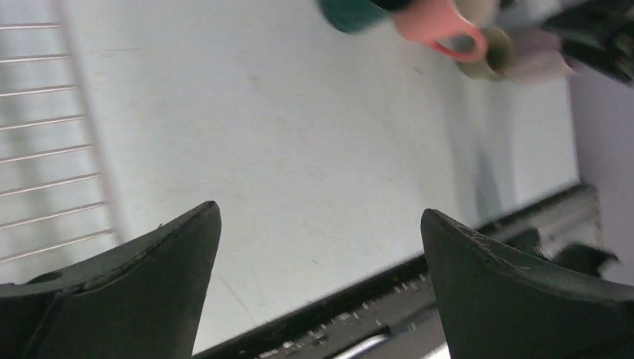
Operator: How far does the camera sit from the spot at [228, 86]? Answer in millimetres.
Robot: approximately 369 millimeters
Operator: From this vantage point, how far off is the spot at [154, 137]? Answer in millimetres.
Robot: approximately 340 millimeters
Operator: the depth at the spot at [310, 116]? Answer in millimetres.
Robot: approximately 413 millimeters
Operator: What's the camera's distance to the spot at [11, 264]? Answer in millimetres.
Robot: approximately 295 millimeters
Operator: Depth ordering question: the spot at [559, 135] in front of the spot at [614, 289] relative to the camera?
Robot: nope
